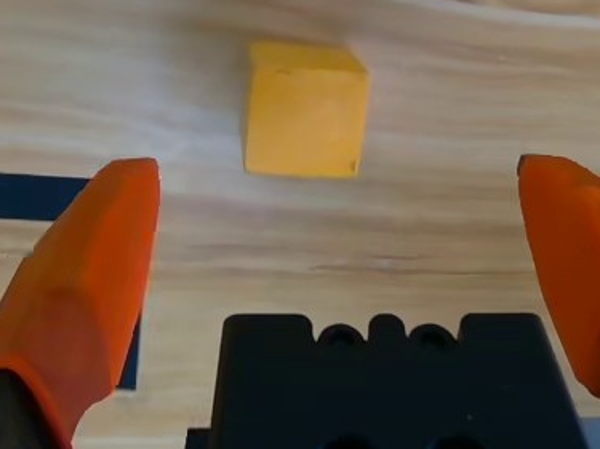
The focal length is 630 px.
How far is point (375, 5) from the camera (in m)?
0.243
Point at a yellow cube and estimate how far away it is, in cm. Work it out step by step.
Position in the image: (309, 90)
Endpoints: (248, 107), (365, 113)
Apparent span = √((365 - 248)² + (113 - 107)²) = 117 px
Physical span ≈ 4.0 cm
Distance = focal length × physical span / apparent span = 630 × 4.0 / 117 = 21.5 cm
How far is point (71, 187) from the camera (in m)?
0.249
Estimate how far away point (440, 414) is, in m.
0.069
